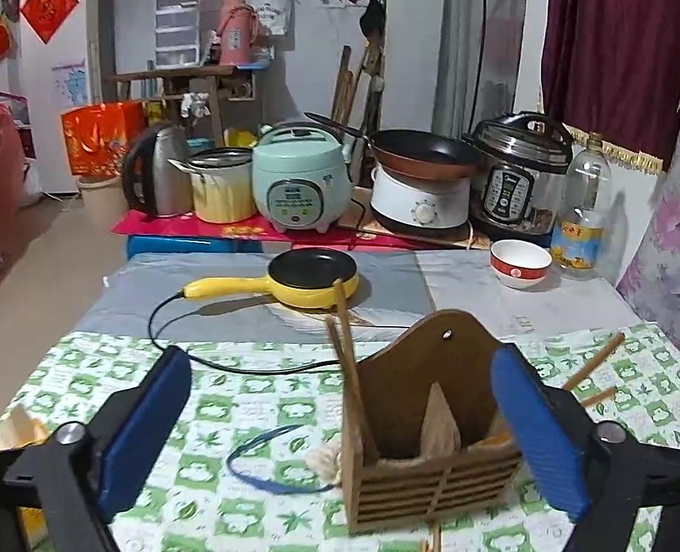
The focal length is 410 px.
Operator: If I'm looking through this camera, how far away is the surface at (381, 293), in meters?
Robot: ~0.699 m
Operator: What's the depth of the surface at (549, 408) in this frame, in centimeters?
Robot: ~7.9 cm
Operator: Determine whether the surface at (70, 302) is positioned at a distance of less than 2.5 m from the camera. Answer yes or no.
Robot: Yes
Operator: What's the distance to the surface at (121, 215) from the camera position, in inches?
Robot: ~66.6 in
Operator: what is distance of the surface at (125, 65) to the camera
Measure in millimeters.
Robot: ~1944 mm
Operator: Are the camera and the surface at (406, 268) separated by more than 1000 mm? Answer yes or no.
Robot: No
